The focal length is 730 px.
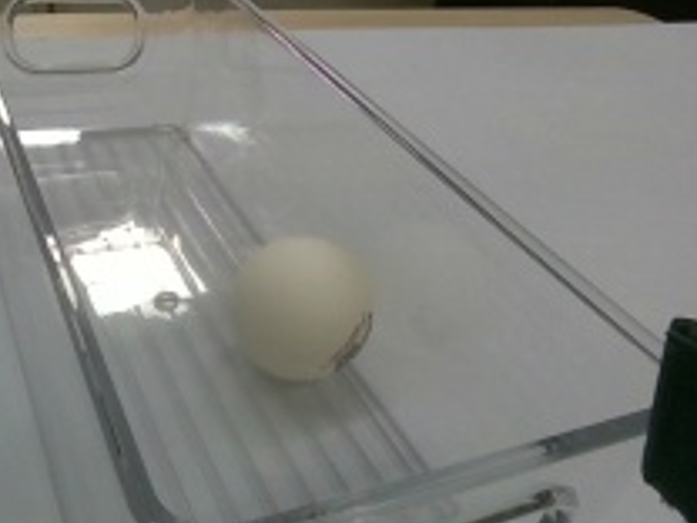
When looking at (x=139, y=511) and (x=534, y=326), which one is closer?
(x=139, y=511)

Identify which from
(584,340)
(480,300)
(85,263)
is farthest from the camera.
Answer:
(85,263)

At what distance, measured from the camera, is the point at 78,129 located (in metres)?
0.311

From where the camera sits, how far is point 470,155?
0.374m

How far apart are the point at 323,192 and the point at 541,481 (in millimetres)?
140

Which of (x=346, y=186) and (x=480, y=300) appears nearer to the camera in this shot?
(x=480, y=300)

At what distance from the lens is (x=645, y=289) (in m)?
0.306

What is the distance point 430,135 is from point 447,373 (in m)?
0.205

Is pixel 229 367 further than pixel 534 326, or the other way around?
pixel 229 367

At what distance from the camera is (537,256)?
159 millimetres

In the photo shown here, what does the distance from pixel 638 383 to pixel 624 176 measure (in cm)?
27.1

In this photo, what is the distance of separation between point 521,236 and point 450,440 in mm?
71

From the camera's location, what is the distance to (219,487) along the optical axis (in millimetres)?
180

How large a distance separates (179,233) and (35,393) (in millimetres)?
96

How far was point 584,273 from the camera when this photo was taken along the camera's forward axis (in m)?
0.307

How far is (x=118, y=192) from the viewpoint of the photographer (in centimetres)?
28.0

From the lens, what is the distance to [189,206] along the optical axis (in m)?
0.282

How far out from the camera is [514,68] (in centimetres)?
49.4

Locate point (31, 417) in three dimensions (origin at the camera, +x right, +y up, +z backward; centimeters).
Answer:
(-8.6, -4.3, -18.7)

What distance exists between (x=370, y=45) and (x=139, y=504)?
428mm

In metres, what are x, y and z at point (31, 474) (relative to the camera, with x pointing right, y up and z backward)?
(-0.080, -0.054, -0.172)

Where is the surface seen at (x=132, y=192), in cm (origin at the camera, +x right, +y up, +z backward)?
(-8.6, 2.7, -28.2)

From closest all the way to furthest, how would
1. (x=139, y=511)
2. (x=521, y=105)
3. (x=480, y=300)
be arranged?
(x=139, y=511), (x=480, y=300), (x=521, y=105)
